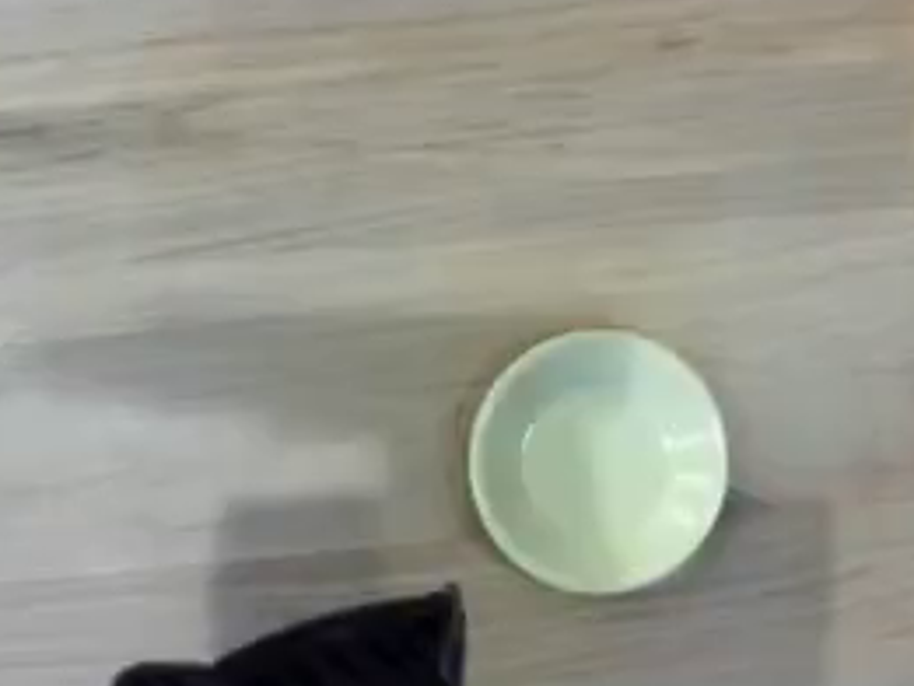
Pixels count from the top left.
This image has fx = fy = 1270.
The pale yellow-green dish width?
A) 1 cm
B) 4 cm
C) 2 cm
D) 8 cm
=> D)
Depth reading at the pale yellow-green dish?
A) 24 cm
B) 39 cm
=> B)
